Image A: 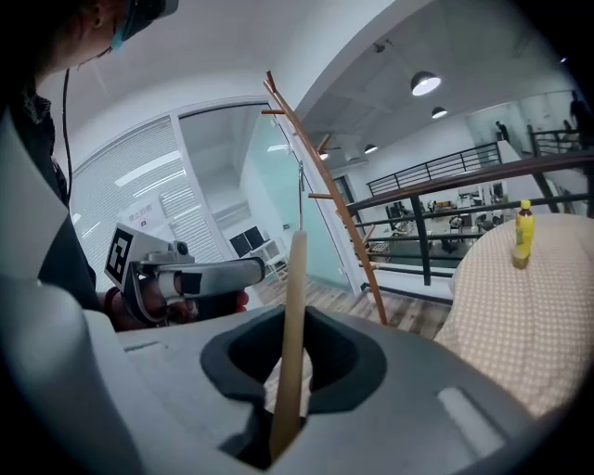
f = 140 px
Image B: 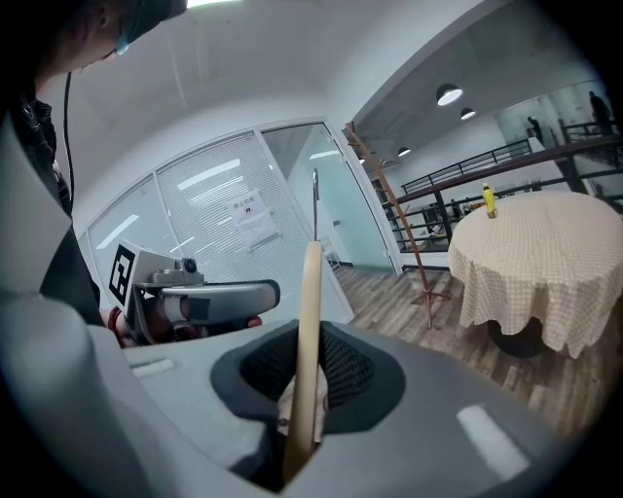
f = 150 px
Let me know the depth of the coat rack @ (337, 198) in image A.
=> It's roughly 50 cm from the lens.
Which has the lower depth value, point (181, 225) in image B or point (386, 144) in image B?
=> Point (181, 225) in image B.
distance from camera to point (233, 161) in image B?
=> The depth is 123 cm.
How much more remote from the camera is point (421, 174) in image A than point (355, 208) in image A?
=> 337 cm, approximately.
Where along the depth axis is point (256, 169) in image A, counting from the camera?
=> Close to 216 cm.
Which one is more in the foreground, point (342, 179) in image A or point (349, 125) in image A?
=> Pretty sure it's point (349, 125) in image A.
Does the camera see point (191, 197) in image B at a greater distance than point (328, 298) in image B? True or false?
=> False.
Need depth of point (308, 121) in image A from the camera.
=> About 345 cm.
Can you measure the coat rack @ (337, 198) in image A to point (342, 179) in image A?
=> ~596 cm
